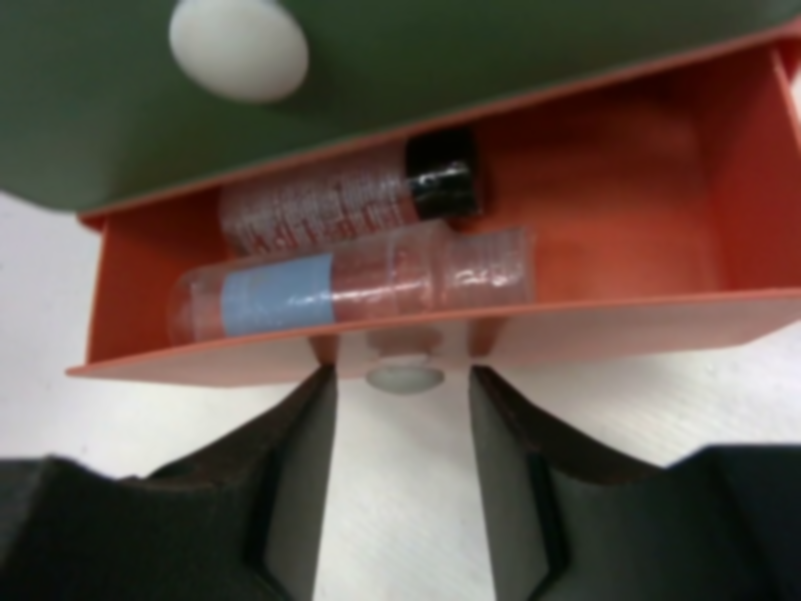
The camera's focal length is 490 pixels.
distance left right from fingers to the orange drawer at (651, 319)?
Approximately 57 millimetres right.
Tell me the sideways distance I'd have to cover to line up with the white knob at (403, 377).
About 1 millimetre right, I think.
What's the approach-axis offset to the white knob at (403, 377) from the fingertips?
6 millimetres along the approach axis.
